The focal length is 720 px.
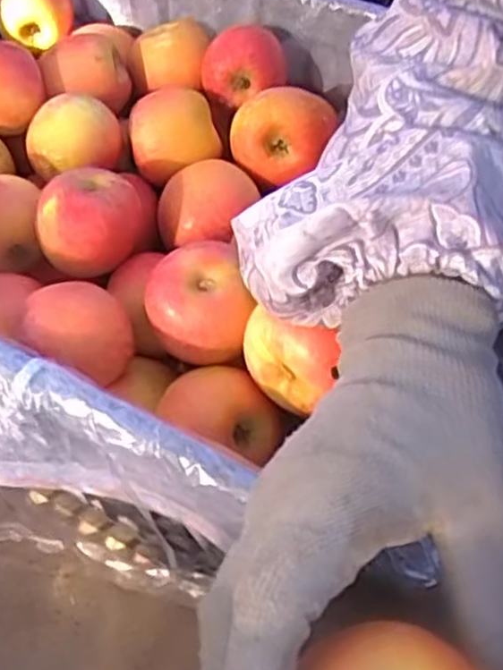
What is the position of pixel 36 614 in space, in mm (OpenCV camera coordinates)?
(-163, 211, 544)

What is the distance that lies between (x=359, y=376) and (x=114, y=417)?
0.123 m

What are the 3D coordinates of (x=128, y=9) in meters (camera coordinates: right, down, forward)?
(-0.103, -0.274, 0.587)

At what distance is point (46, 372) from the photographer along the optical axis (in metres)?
0.337

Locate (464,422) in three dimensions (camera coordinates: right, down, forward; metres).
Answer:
(0.068, 0.028, 0.236)

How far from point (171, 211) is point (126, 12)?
8.93 inches

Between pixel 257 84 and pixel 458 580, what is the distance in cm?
38.1

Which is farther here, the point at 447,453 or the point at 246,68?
the point at 246,68

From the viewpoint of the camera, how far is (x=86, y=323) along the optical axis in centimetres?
36.9

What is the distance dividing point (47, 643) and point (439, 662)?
16.05 inches

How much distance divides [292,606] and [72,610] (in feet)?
1.314

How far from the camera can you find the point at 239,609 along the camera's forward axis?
20.2cm

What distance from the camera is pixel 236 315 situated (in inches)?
14.80

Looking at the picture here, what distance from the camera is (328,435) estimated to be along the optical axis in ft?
0.763

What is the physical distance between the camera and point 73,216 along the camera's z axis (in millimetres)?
415

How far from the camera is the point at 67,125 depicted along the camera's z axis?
1.544 ft

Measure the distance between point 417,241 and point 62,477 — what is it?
0.700 feet

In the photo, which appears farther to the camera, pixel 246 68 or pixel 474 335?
pixel 246 68

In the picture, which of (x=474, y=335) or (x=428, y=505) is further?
(x=474, y=335)

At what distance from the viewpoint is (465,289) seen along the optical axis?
10.35 inches

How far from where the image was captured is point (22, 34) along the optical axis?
56.8cm

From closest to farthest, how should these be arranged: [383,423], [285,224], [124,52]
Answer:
[383,423] < [285,224] < [124,52]

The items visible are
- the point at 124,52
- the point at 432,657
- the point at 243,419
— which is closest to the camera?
the point at 432,657
